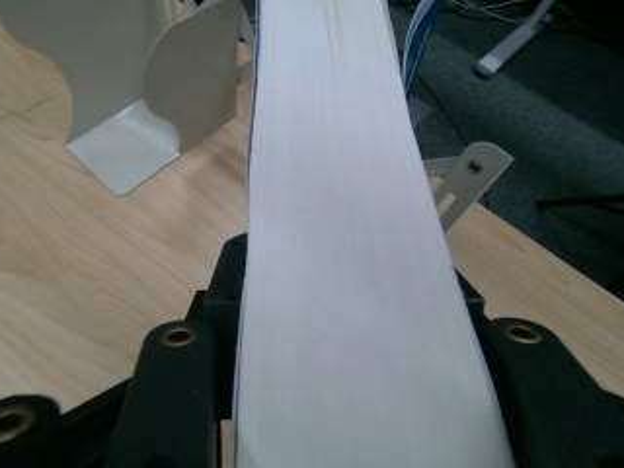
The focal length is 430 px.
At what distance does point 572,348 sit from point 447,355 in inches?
15.78

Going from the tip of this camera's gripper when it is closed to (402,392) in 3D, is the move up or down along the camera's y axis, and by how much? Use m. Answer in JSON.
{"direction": "down", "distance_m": 0.018}

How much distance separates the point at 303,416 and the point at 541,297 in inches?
16.43

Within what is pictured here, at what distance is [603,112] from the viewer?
62.74 inches

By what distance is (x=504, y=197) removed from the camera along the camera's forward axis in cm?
133.4

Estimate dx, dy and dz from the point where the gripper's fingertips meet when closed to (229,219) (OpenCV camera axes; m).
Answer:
(-0.082, -0.020, 0.288)

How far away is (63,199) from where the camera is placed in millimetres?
381

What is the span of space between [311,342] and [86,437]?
0.037 metres

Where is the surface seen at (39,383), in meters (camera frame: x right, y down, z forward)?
(-0.207, 0.113, 0.308)

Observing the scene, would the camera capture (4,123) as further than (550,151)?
No

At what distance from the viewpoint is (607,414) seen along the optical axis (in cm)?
5.7

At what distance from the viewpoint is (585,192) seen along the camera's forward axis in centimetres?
139.4

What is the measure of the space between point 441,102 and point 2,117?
1363 millimetres

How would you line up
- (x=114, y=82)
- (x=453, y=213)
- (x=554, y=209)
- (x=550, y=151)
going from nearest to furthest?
(x=453, y=213)
(x=114, y=82)
(x=554, y=209)
(x=550, y=151)

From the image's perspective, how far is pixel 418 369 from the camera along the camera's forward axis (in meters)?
0.068

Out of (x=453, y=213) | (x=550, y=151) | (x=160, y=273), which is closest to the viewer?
(x=453, y=213)

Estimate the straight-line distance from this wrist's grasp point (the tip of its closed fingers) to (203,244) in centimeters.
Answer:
29.0

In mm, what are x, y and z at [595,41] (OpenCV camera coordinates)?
(1164, -791, 1800)

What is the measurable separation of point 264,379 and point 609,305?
1.530 ft

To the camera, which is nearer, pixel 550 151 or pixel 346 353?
pixel 346 353

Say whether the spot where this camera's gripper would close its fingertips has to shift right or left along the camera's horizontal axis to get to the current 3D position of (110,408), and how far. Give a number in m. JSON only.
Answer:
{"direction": "left", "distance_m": 0.035}

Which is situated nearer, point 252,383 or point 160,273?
point 252,383

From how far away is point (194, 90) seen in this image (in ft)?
1.155

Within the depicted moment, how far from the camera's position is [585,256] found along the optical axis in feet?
4.174

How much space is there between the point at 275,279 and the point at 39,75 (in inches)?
19.86

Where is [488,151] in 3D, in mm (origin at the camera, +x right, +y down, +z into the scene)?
(106, -50, 261)

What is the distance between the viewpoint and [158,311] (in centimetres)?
34.9
